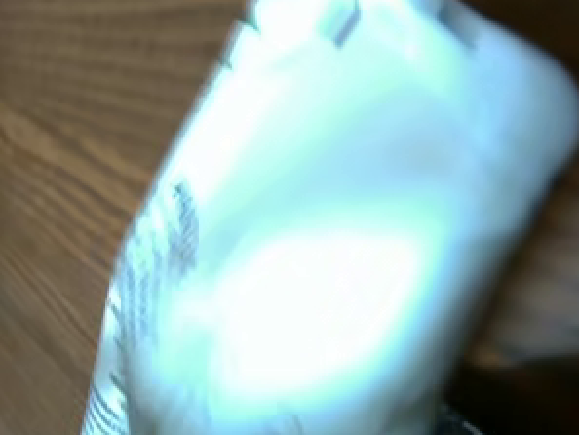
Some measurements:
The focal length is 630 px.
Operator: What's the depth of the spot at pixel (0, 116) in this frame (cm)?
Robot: 19.3 cm
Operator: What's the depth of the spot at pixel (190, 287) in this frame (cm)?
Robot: 10.6 cm
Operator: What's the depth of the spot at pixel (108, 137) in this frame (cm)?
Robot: 15.3 cm
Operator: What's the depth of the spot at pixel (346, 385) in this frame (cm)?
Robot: 9.8 cm
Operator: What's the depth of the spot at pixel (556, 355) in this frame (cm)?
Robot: 9.2 cm
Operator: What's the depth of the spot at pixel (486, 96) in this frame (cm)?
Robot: 8.3 cm
